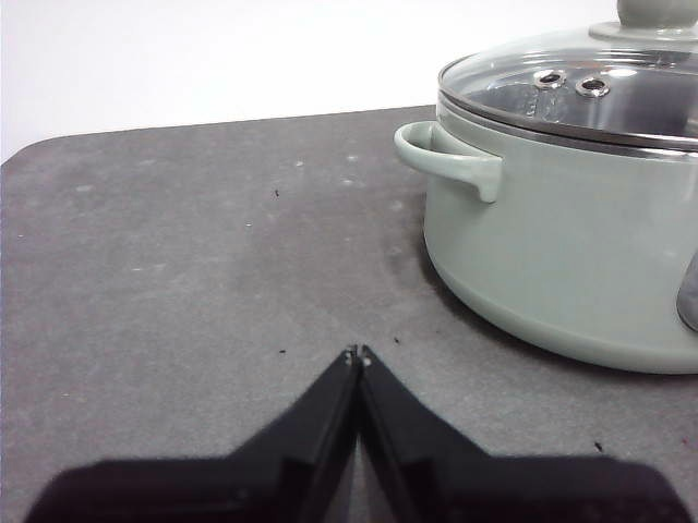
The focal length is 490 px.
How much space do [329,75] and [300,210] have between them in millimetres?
357

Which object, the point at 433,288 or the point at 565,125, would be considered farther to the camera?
the point at 433,288

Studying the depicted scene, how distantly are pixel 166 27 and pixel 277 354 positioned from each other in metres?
0.559

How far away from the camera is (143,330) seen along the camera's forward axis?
333 mm

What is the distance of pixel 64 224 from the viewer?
470 mm

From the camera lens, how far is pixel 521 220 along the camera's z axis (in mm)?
250

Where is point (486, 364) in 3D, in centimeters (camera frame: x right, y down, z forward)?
(7.7, 6.1, 29.4)

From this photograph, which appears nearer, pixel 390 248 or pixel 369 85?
pixel 390 248

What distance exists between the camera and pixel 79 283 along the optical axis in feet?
1.254

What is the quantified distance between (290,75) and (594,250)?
608mm

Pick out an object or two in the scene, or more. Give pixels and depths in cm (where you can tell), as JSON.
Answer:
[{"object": "steamer", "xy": [556, 263], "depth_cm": 24.7}, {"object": "lid", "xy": [578, 92]}]

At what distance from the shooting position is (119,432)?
10.33 inches

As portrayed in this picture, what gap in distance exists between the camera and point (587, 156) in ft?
0.716

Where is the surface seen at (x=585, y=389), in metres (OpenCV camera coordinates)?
(0.126, 0.070, 0.274)

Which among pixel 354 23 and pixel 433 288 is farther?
pixel 354 23

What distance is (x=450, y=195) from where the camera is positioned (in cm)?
28.8

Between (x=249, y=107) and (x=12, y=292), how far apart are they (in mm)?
462

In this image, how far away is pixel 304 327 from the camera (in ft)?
1.085
